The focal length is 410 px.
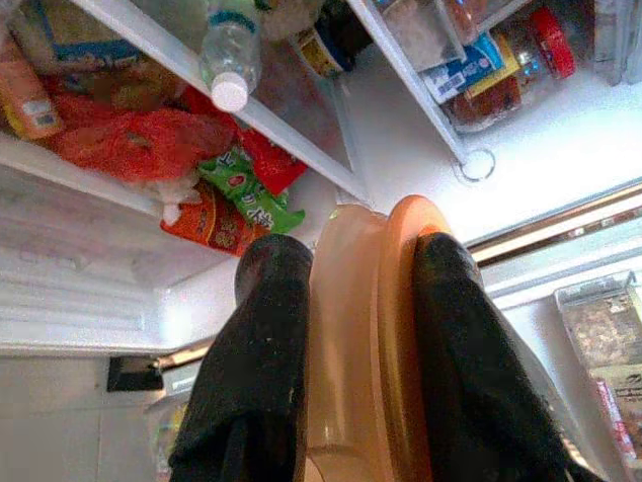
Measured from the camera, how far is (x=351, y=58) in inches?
26.73

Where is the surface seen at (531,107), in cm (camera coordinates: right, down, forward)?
(26.9, -17.0, 51.5)

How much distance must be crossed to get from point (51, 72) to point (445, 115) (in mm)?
454

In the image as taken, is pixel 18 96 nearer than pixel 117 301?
Yes

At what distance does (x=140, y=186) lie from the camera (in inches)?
20.05

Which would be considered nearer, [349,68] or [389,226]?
[389,226]

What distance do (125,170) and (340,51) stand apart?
1.276ft

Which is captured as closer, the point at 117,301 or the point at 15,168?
the point at 15,168

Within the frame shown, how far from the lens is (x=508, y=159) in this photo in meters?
0.525

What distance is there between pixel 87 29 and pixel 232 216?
28.5 centimetres

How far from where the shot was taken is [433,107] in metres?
0.450

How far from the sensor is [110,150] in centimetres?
47.2

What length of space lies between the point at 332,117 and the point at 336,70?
10.0 cm

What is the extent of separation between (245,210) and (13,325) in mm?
391

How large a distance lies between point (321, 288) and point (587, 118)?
53.7 cm

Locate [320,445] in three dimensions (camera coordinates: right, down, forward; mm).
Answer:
(0, 33, 67)

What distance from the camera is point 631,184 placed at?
0.456 m

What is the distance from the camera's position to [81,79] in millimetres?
479

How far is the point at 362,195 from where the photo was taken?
2.025ft

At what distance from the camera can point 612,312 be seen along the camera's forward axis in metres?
0.401

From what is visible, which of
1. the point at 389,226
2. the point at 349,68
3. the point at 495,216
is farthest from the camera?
the point at 349,68

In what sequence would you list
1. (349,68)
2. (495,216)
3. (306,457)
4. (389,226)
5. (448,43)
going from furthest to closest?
(349,68), (495,216), (448,43), (389,226), (306,457)

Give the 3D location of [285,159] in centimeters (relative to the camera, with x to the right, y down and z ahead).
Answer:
(-4.7, -10.9, 54.9)
